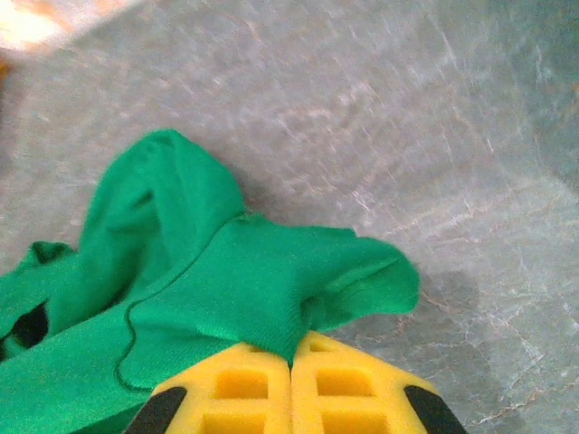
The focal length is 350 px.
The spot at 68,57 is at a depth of 450 millimetres.
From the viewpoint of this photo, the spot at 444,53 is 256 millimetres away.
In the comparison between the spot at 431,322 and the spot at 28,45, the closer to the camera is the spot at 431,322.
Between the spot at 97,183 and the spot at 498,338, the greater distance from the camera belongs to the spot at 97,183.
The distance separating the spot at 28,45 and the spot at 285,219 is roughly 503 millimetres.
